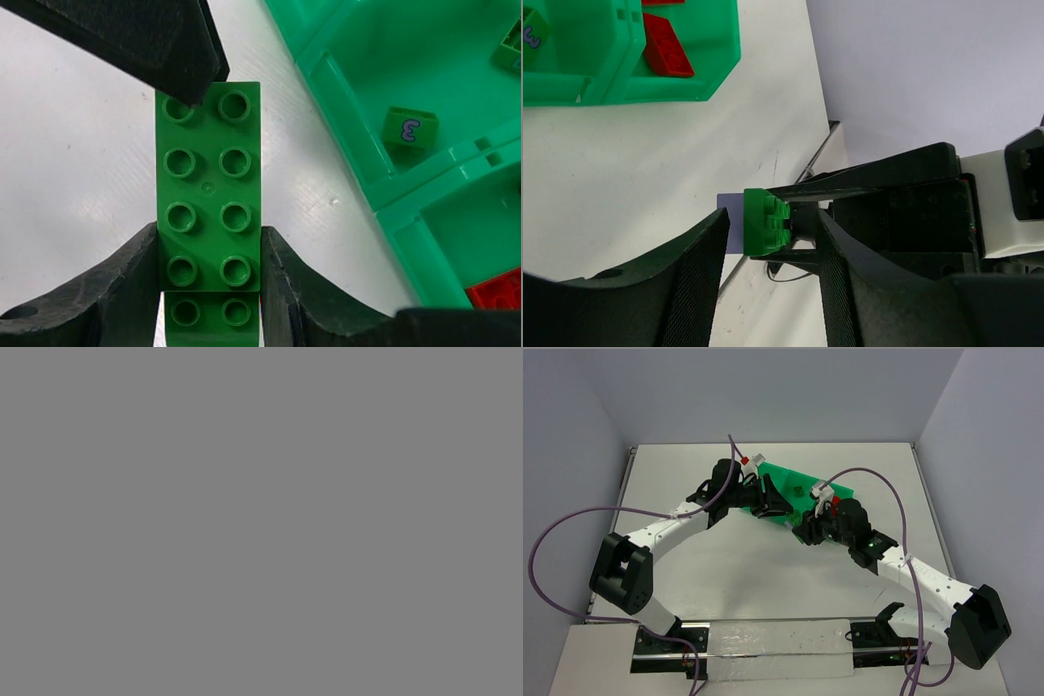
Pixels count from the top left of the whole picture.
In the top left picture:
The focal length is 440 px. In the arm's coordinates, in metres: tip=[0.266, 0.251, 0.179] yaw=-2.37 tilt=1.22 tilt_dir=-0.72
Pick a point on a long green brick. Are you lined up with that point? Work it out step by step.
Long green brick: at (209, 173)
Spot straight below the gripper: (211, 234)
Error right in the picture ≈ 0.009 m
Error up in the picture ≈ 0.011 m
Picture right, in the arm's axes = (cos(yaw), sin(yaw)) = (cos(-2.37), sin(-2.37)) = (-0.717, -0.697)
Picture up, in the arm's axes = (-sin(yaw), cos(yaw)) = (0.697, -0.717)
Move = error right × picture right + error up × picture up = 0.009 × (-0.717, -0.697) + 0.011 × (0.697, -0.717) = (0.001, -0.014) m
New position = tip + move = (0.266, 0.251) + (0.001, -0.014) = (0.267, 0.237) m
Length of the move = √(0.001² + (-0.014)²) = 0.014 m
Lined up (within 0.02 m)? 0.014 < 0.02, so yes
